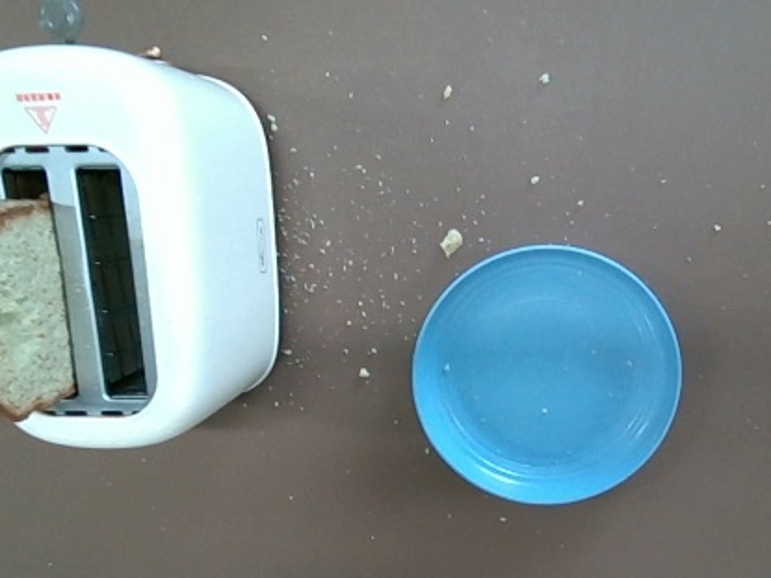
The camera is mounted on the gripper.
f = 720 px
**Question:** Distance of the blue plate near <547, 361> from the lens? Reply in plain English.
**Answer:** The blue plate near <547, 361> has a depth from the camera of 54.9 centimetres.

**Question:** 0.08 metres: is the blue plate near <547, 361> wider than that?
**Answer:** Yep

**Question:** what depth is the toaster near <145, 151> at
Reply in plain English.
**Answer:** In this image, the depth of the toaster near <145, 151> is roughly 37.5 centimetres.

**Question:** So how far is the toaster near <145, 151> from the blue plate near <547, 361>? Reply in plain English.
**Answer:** The Euclidean distance from the toaster near <145, 151> to the blue plate near <547, 361> measures 30.8 centimetres.

